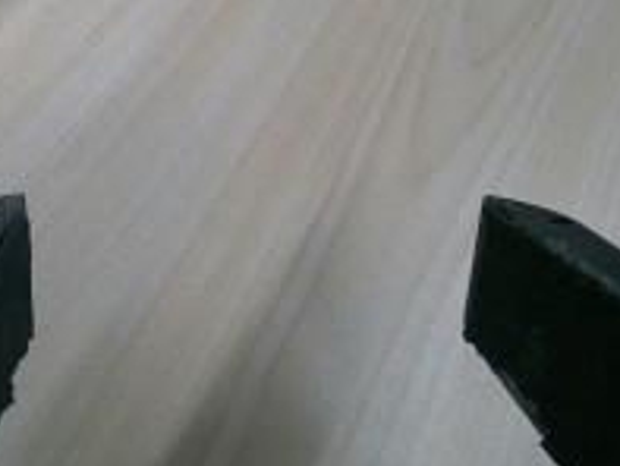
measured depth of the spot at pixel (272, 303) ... 5.6 inches.
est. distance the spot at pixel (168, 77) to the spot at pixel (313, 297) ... 2.4 inches.
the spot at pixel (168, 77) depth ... 6.1 inches.
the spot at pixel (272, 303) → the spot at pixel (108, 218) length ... 1.5 inches.
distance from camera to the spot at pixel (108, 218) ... 5.4 inches.
